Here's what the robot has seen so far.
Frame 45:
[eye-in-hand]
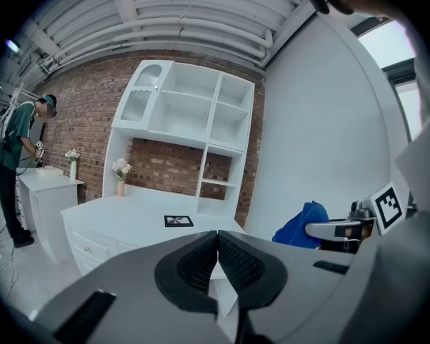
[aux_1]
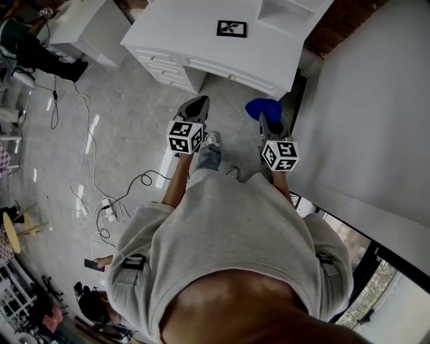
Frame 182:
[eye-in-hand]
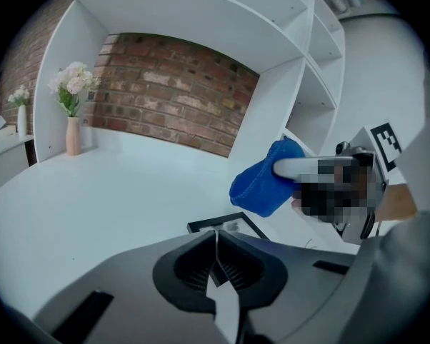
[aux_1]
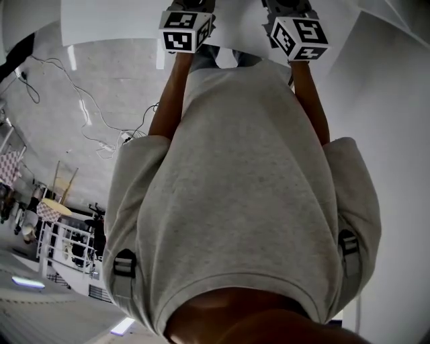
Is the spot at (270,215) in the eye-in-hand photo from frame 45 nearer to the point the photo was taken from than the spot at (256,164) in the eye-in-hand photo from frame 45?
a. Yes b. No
a
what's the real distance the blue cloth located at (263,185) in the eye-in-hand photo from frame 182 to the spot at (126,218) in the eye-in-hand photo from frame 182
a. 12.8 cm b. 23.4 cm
b
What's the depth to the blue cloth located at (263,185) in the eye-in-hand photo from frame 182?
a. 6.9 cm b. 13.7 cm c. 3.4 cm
b
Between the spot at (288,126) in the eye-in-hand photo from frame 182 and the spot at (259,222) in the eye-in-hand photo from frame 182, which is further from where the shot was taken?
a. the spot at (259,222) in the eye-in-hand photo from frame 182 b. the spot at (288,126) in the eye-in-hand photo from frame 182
b
